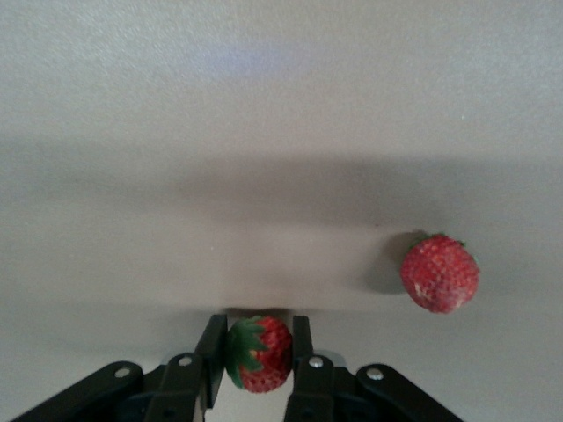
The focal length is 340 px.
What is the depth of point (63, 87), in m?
0.134
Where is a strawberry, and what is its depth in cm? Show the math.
Location: (438, 270)
Opposite edges: (418, 242), (460, 305)
Size in pixels = √((460 − 418)² + (305 − 242)²) = 76 px
Actual size ≈ 2.9 cm
Depth = focal length × actual size / size in pixels = 340 × 2.9 / 76 = 13.0 cm
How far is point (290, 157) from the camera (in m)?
0.144
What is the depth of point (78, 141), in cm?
14.0
